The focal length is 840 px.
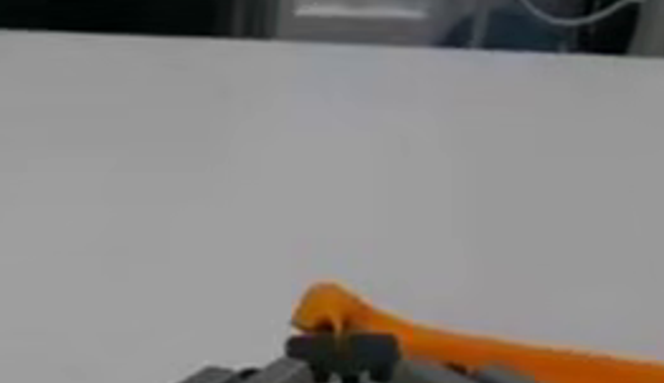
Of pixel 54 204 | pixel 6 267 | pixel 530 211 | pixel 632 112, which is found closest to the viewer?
pixel 6 267

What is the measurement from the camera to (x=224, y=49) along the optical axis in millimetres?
481

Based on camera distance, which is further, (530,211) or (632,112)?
(632,112)

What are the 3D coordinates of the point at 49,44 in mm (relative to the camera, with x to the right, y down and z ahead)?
(-159, -82, 458)

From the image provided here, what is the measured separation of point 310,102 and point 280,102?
0.054 feet

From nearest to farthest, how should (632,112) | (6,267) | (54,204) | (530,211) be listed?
1. (6,267)
2. (54,204)
3. (530,211)
4. (632,112)

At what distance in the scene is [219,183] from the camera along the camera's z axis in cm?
37.0

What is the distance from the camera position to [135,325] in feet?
0.961

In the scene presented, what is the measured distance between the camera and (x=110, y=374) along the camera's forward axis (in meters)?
0.273

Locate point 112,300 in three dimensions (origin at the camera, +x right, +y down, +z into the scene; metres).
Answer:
(-0.079, 0.039, 0.301)

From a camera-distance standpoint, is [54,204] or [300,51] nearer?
[54,204]

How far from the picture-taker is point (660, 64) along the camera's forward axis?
55.0cm

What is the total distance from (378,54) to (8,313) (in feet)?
0.933

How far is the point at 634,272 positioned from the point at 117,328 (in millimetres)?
214

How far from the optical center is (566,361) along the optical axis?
0.294 m

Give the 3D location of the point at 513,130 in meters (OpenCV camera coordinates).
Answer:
(0.095, -0.033, 0.448)

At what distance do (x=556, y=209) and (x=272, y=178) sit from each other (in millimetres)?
131

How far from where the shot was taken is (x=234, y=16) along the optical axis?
5.050ft

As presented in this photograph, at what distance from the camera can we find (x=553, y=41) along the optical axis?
5.315 ft

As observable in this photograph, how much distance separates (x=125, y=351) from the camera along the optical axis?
0.926 feet

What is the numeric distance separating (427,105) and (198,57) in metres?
0.131

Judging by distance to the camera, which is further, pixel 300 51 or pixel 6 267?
pixel 300 51

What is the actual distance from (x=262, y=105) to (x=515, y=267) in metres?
0.159
